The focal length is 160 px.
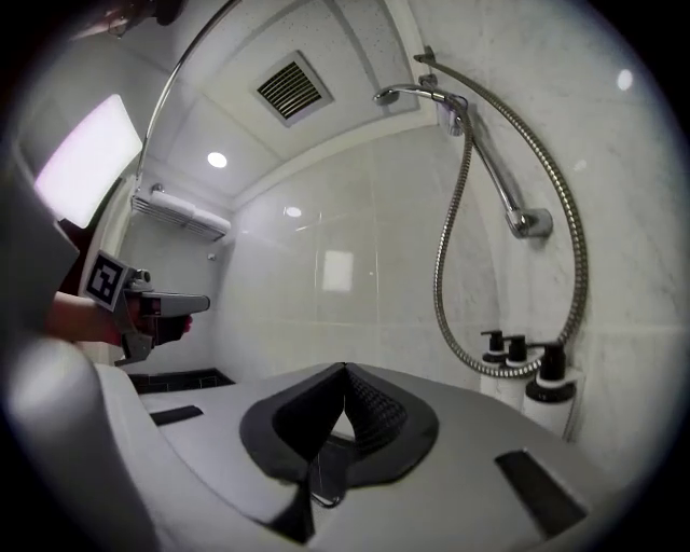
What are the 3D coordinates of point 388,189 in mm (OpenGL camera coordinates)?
(147, 329, -531)

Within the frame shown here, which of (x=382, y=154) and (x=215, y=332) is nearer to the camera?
(x=382, y=154)

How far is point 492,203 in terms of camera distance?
296 millimetres

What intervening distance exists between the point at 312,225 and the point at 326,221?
2.77 inches

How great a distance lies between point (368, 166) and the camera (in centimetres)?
59.2

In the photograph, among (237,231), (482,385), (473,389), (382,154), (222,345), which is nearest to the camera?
(482,385)

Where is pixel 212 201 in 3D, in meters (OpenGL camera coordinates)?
(-1.005, 0.593, -0.935)

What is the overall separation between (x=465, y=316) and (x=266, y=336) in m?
0.746

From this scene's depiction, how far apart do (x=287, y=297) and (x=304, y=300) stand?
0.096 m

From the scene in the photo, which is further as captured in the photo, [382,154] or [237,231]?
[237,231]

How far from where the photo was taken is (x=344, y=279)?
1.772 ft

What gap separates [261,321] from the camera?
694mm

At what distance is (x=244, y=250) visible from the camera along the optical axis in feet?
2.900

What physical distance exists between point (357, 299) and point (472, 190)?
1.664 feet

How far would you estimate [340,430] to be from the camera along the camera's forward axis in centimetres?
44.4

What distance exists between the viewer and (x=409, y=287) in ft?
1.458

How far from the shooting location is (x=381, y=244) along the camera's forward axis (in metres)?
0.506

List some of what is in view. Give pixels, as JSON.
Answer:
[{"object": "slanted chrome wall rail", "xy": [497, 178]}, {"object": "ribbed metal hose", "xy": [438, 290]}]
